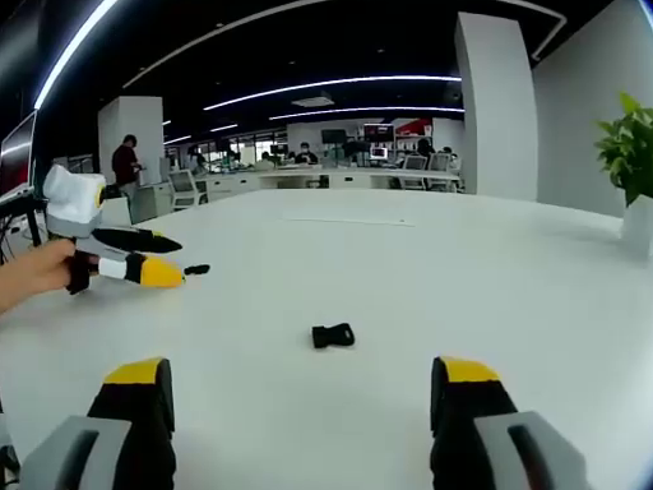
<question>Let me know the depth of the point at 496,106. Tell me briefly.</question>
<answer>Roughly 2.4 metres from the viewpoint.</answer>
<question>how far apart the point at 387,419 and the point at 292,84
Tell me briefly.</question>
<answer>Best guess: 5.4 metres.</answer>
<question>please estimate depth for the point at 278,116
Tell me briefly.</question>
<answer>5.1 metres from the camera.</answer>
